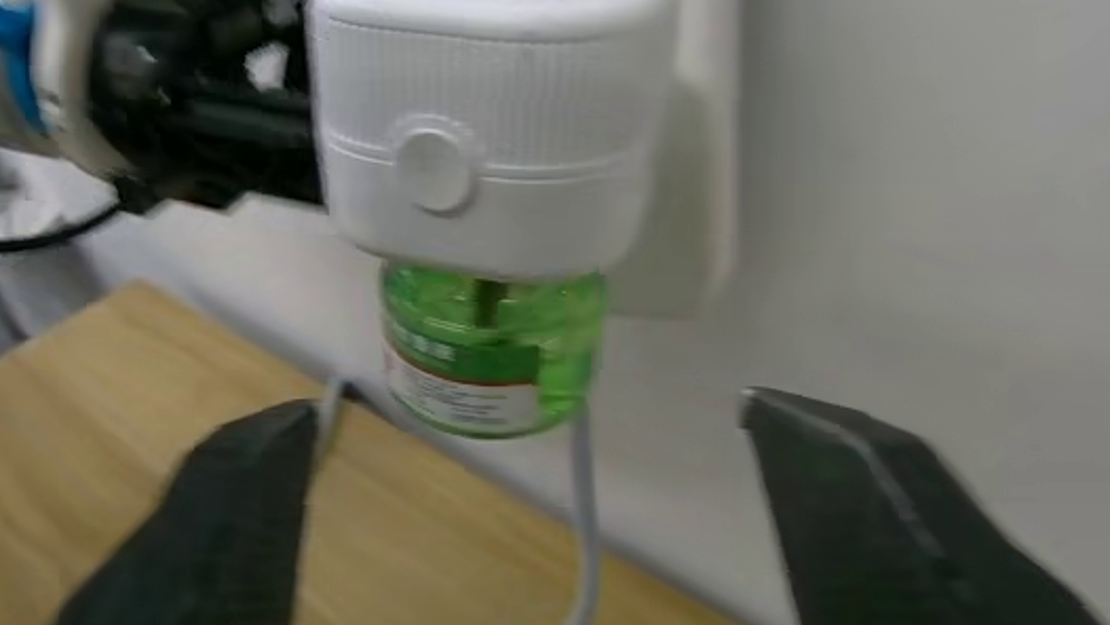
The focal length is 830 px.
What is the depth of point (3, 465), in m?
0.501
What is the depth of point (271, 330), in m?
0.560
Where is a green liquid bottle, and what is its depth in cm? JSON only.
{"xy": [490, 357], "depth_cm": 15.5}
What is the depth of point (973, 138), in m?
0.172
